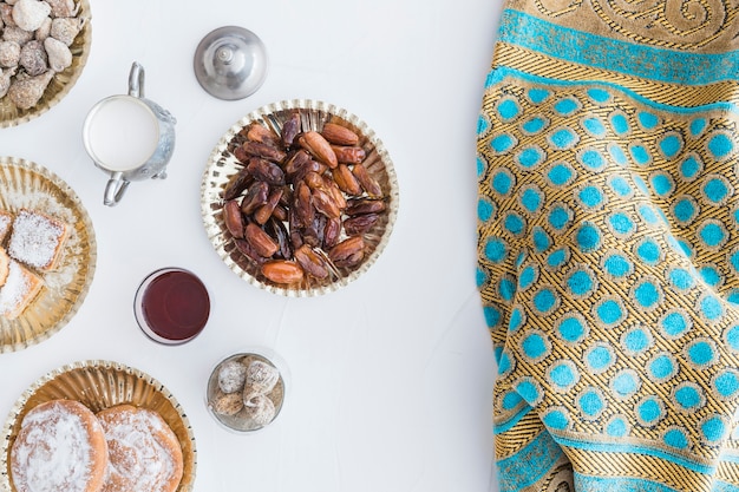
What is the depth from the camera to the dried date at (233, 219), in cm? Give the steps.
Opposite edges: (228, 201), (239, 238)
True span parallel to the image plane ~ 5.3 cm
Span in the image = sqrt((239 - 228)**2 + (238 - 201)**2) = 39 px
Focal length ~ 780 px
Depth = focal length * true span / span in the image = 780 * 5.3 / 39 = 106.0 cm
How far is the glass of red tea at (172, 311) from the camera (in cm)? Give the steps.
Opposite edges: (172, 267), (172, 345)
True span parallel to the image plane ~ 10.7 cm
Span in the image = 345 - 267 = 78 px
Depth = focal length * true span / span in the image = 780 * 10.7 / 78 = 107.0 cm
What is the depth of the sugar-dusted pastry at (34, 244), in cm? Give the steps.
Opposite edges: (11, 227), (62, 246)
True span parallel to the image plane ~ 7.2 cm
Span in the image = sqrt((62 - 11)**2 + (246 - 227)**2) = 54 px
Depth = focal length * true span / span in the image = 780 * 7.2 / 54 = 104.0 cm
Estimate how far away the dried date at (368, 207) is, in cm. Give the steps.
Opposite edges: (346, 209), (386, 204)
True span parallel to the image plane ~ 5.5 cm
Span in the image = sqrt((386 - 346)**2 + (209 - 204)**2) = 40 px
Depth = focal length * true span / span in the image = 780 * 5.5 / 40 = 107.2 cm
